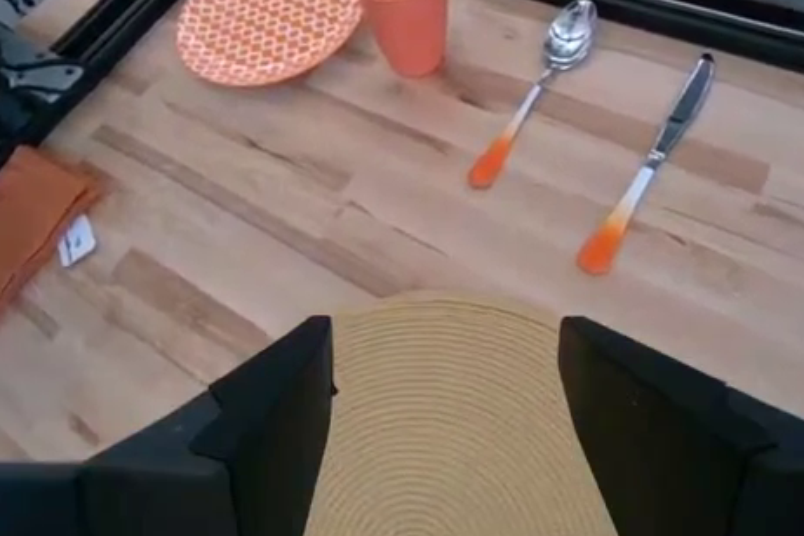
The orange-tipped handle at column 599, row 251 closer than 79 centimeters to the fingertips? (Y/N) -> Y
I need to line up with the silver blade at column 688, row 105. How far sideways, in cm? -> right by 23 centimeters
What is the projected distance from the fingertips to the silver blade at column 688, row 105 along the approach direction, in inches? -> 15 inches
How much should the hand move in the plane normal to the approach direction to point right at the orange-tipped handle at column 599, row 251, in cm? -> right by 14 centimeters, then down by 10 centimeters
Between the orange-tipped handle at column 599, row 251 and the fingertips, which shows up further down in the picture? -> the fingertips
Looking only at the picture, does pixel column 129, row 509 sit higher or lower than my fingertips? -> lower
